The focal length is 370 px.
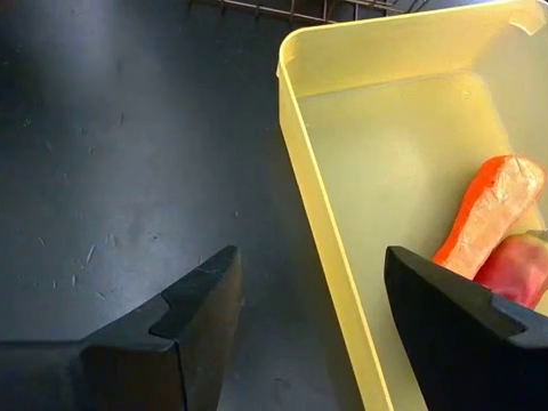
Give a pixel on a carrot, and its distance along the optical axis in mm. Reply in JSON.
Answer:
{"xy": [493, 208], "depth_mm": 225}

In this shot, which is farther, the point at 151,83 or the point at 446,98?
the point at 446,98

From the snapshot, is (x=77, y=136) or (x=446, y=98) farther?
(x=446, y=98)

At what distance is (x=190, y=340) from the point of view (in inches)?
2.49

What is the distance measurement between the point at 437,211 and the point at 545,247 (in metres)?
0.066

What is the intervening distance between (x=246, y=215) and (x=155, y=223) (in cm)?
5.6

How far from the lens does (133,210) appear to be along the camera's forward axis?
23.2 centimetres

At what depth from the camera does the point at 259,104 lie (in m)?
0.260

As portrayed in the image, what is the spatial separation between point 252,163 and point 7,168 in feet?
0.492

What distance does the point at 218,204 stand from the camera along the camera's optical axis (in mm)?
239

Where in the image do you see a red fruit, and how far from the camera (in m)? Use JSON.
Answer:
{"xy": [523, 265], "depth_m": 0.217}

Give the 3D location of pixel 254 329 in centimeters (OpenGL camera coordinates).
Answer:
(-1.2, -7.4, -22.3)

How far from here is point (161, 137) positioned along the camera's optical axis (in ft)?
0.807

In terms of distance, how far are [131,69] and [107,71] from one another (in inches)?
0.61

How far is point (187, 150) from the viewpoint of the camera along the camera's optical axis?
0.246 meters

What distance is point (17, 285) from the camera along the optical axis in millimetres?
214

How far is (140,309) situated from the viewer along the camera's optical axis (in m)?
0.069

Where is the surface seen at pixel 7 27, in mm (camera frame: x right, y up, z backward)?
(-180, 120, -253)

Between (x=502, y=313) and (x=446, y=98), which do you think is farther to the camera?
(x=446, y=98)

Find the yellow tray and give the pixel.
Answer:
(306, 136)
